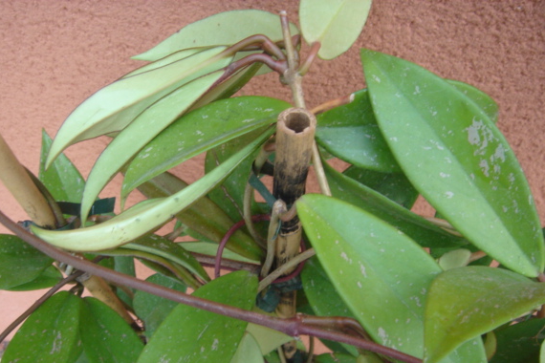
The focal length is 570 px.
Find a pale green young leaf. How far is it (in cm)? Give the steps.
Position in the image: (141, 213)
Opposite edges: (56, 245), (267, 135)
Apparent size = sqrt((267 - 56)**2 + (245 - 135)**2) = 238 px
True size ~ 10.8 cm
Distance from the camera = focal length * true size / apparent size = 570 * 10.8 / 238 = 25.9 cm
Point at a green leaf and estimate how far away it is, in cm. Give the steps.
Position in the image: (456, 160)
Opposite edges: (370, 52), (542, 269)
Apparent size = sqrt((542 - 370)**2 + (269 - 52)**2) = 277 px
True size ~ 14.0 cm
Distance from the camera = focal length * true size / apparent size = 570 * 14.0 / 277 = 28.8 cm
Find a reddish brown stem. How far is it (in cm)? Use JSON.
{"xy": [199, 303], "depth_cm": 27.8}
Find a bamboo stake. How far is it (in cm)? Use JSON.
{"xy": [12, 173], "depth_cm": 31.1}
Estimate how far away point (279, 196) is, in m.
0.308
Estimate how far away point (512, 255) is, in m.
0.285
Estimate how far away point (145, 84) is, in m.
0.291
